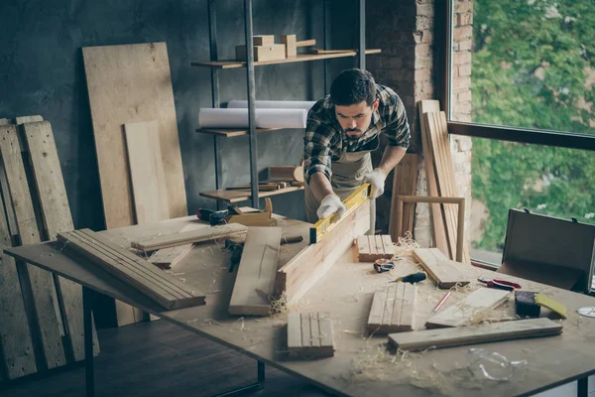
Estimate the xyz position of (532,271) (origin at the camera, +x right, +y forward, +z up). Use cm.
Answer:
(112, 370, -35)

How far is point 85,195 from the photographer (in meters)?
4.75

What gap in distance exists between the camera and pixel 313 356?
7.99ft

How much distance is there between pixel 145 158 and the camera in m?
4.86

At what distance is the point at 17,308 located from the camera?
4.29 metres

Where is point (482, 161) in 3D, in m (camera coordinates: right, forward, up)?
(1.30, 5.42, 0.26)

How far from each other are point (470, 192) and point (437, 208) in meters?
0.38

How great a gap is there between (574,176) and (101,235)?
2.95 metres

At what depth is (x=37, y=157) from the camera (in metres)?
4.39

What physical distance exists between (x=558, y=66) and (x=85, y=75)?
2.93 metres

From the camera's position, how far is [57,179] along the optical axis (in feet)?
14.7

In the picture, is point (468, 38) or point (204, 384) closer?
point (204, 384)

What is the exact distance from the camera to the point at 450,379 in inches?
88.8

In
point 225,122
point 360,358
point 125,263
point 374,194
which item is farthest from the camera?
point 225,122

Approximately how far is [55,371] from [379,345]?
2527 millimetres

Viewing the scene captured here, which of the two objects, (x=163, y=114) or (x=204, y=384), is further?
(x=163, y=114)

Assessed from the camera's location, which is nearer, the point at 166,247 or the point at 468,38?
the point at 166,247

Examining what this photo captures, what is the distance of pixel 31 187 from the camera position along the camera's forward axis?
14.6 ft

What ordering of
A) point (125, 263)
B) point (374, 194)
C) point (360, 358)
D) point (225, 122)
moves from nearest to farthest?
point (360, 358), point (125, 263), point (374, 194), point (225, 122)

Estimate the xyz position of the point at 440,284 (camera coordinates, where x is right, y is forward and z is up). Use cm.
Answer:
(55, 298, -33)

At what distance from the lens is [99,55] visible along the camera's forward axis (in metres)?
4.63

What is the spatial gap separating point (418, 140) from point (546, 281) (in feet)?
6.76

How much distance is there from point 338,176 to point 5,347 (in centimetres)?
205
